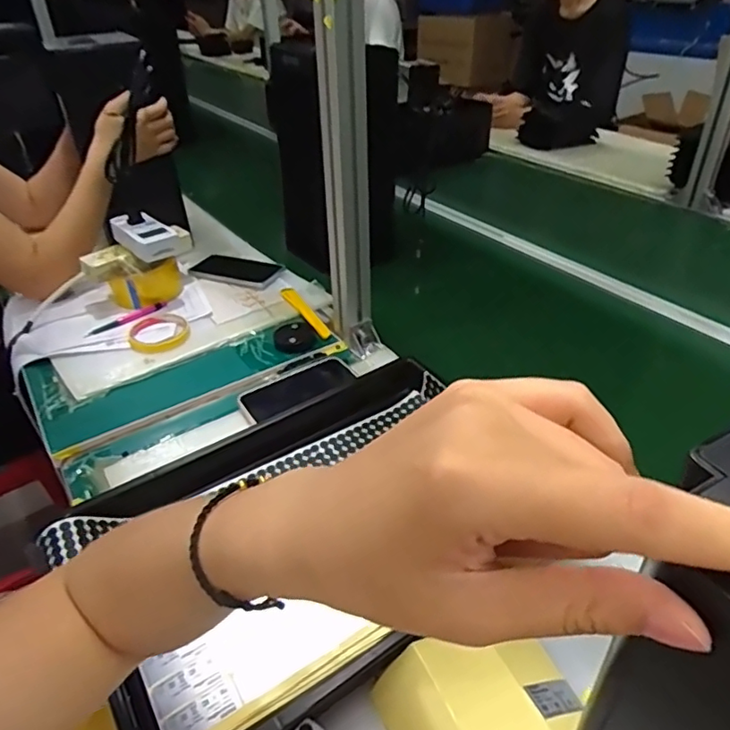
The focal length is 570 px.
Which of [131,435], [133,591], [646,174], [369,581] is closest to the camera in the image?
[369,581]

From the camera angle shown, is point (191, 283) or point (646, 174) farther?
point (646, 174)

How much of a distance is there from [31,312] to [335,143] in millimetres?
607

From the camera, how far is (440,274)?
1027 millimetres

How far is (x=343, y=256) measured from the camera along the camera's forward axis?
794 millimetres

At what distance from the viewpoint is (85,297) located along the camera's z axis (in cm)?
97.0

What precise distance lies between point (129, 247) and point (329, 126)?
440mm

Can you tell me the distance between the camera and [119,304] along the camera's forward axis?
0.96 m

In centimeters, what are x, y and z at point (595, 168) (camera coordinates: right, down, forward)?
(59.6, -50.8, 148.5)

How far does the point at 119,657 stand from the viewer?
1.034ft

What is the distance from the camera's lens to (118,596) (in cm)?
31.1

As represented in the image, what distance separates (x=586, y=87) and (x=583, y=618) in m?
2.19

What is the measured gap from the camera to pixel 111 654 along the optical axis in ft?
1.03

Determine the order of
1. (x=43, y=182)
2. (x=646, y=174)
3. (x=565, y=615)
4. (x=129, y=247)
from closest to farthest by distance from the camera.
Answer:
(x=565, y=615) → (x=129, y=247) → (x=43, y=182) → (x=646, y=174)

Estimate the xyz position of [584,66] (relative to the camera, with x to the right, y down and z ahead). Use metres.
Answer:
(0.736, -1.000, 1.925)

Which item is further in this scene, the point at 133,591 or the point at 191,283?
the point at 191,283

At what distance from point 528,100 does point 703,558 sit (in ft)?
6.89

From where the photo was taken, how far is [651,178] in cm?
136.3

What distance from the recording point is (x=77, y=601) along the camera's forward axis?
31.3cm

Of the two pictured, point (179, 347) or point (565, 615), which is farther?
point (179, 347)

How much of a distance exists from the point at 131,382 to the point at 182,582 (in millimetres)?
514

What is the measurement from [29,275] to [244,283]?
0.34 metres

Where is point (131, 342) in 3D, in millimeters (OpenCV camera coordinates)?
(-337, -33, 830)
